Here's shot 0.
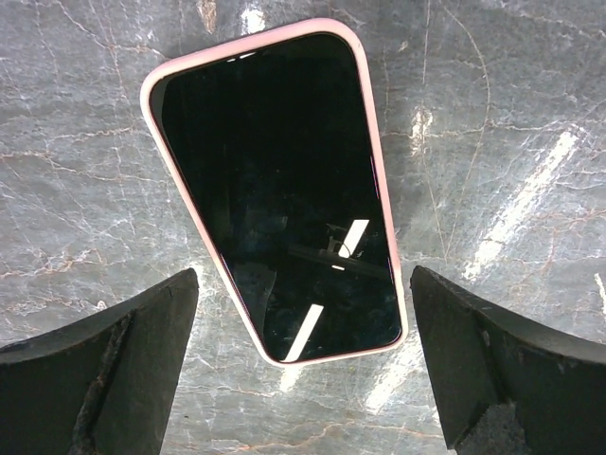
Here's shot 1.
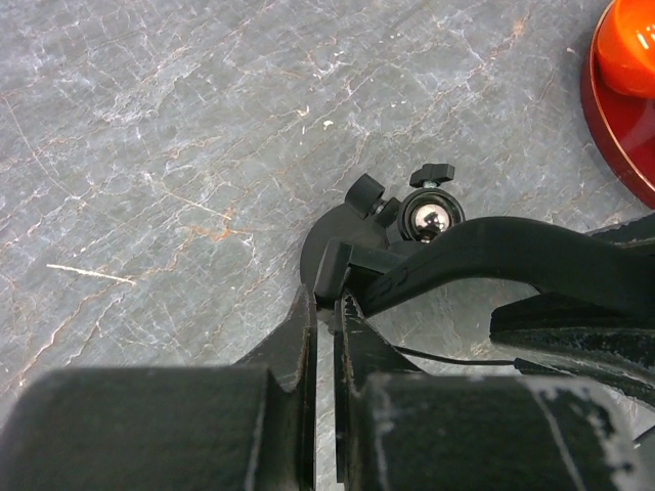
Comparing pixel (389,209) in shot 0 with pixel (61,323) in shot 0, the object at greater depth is pixel (61,323) in shot 0.
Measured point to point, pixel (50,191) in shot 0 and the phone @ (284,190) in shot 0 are 99 millimeters apart.
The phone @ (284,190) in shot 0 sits 139 millimeters from the camera.
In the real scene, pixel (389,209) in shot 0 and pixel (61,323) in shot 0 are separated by 180 millimeters, point to point.
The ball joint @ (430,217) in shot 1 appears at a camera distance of 156 millimeters.
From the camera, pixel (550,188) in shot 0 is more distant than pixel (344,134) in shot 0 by 23 millimeters.
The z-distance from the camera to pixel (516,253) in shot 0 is 168 millimeters.
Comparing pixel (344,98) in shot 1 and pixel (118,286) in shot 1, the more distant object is pixel (344,98) in shot 1.
